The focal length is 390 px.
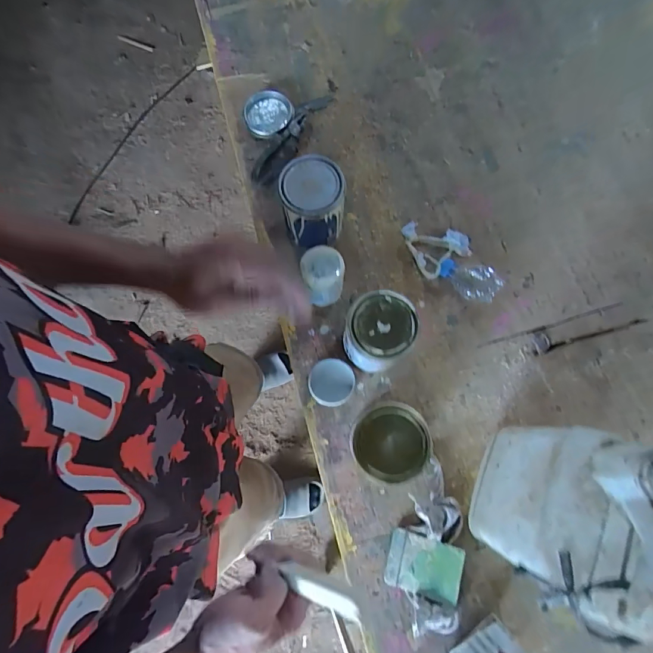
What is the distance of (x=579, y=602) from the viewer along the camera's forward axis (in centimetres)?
37.1

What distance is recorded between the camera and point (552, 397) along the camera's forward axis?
679 mm

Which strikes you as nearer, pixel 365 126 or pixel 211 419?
pixel 211 419

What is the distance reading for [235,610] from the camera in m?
0.370

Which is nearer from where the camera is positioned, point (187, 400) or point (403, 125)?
point (187, 400)

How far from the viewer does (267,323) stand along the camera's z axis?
155.9 cm

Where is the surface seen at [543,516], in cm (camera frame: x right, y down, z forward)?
(23.8, 20.8, 43.3)

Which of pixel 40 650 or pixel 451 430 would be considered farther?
pixel 451 430

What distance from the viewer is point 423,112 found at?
802 millimetres

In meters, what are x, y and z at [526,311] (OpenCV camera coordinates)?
(0.363, -0.027, 0.716)

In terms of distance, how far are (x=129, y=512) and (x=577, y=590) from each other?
40.6 centimetres

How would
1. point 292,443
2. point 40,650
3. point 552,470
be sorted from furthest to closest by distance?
point 292,443 → point 552,470 → point 40,650

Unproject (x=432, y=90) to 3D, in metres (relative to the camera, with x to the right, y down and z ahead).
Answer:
(0.221, -0.491, 0.822)

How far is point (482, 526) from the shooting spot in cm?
56.5

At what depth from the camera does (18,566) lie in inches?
7.65

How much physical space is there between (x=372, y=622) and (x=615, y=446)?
0.441 m

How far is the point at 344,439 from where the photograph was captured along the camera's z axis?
666mm

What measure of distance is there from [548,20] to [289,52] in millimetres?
584

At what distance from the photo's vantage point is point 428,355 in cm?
70.4

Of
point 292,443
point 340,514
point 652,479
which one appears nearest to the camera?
point 652,479

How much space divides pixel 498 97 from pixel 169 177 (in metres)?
1.384

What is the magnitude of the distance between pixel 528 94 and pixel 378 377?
68.0 cm

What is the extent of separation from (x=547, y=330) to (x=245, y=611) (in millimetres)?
638
